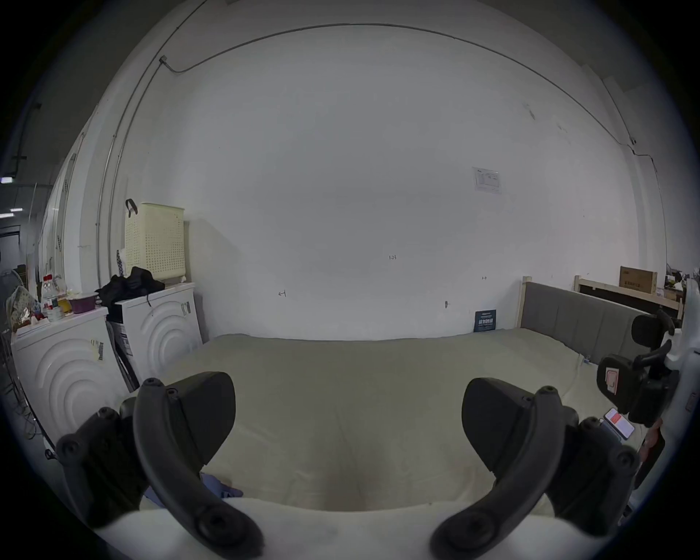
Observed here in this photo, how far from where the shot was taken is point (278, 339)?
114.7cm

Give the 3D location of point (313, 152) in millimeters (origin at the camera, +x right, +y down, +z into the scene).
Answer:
(-222, -761, 1067)

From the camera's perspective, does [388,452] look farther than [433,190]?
No

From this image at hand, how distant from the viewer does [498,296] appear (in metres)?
1.16

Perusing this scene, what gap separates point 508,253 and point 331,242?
1162mm

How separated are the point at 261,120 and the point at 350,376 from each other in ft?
5.26

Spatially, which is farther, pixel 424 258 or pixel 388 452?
pixel 424 258

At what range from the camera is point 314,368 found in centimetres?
83.8

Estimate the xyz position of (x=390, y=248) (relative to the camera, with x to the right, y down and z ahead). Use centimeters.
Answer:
(22.4, -18.0, 113.7)

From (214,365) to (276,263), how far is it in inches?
25.93

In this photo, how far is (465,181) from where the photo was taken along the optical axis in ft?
3.51

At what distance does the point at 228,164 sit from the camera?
3.536ft

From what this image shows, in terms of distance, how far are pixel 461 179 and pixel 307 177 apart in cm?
93.9

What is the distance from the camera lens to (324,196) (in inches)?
43.51

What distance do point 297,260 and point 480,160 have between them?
135.2cm

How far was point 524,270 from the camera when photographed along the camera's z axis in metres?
1.13

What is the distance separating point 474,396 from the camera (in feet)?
0.25

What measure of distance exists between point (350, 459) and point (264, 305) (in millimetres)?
1015

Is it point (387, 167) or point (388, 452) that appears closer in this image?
point (388, 452)

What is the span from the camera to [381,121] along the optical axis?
40.49 inches

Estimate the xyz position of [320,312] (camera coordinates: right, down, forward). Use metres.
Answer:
(-0.177, 0.187, 1.190)
